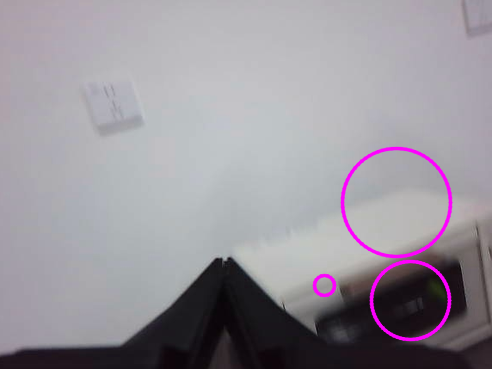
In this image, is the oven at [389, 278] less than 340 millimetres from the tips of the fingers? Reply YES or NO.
NO.
